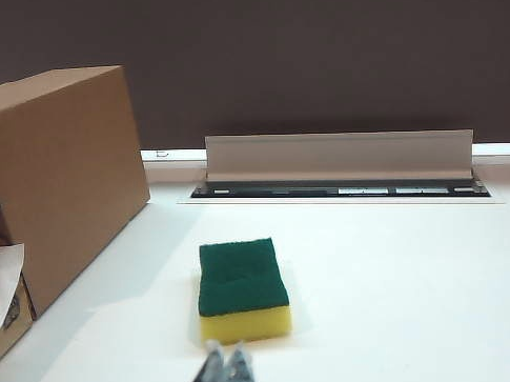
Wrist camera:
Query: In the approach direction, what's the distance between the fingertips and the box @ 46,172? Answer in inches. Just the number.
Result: 11.4
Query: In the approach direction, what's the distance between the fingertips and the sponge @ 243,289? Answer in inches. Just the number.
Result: 8.4
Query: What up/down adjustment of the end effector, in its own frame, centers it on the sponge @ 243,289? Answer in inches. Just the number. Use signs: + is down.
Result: 7.9
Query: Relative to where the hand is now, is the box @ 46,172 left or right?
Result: left
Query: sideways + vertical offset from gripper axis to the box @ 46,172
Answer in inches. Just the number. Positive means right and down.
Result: (-7.7, 5.5)
